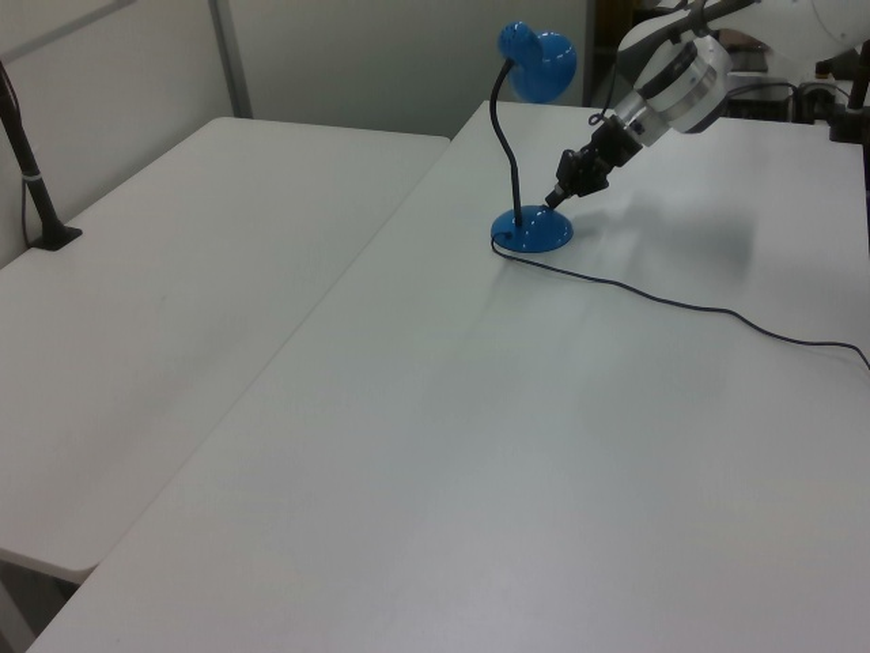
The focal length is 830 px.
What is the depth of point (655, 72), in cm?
118.9
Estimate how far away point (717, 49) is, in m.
1.254
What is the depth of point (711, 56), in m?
1.245
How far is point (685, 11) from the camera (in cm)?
113.7
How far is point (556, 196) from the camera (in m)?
1.419
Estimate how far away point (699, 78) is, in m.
1.194
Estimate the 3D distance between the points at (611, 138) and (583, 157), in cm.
5.2
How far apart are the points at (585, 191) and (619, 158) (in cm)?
9.4
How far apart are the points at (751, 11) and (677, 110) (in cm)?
19.0
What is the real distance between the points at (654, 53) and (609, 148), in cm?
20.1
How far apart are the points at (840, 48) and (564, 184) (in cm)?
47.9
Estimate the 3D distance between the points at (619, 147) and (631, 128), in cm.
3.6
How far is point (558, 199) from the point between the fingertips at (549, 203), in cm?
2.2
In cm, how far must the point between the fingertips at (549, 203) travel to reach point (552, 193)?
2.2
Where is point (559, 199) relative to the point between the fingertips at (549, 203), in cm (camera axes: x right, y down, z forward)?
1.4, -0.4, -1.7
